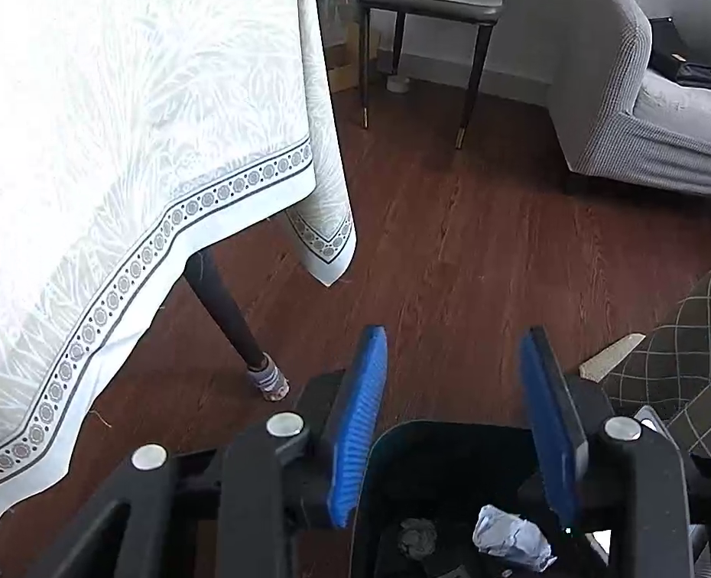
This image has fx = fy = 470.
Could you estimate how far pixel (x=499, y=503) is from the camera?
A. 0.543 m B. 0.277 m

A

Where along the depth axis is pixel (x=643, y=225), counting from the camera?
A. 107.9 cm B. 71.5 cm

A

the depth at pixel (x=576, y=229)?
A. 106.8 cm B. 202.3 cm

A

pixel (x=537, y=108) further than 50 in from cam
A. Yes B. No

A

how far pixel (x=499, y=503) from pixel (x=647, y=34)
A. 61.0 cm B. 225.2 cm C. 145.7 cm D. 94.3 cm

D

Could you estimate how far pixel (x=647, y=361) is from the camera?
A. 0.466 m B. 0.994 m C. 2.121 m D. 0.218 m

A

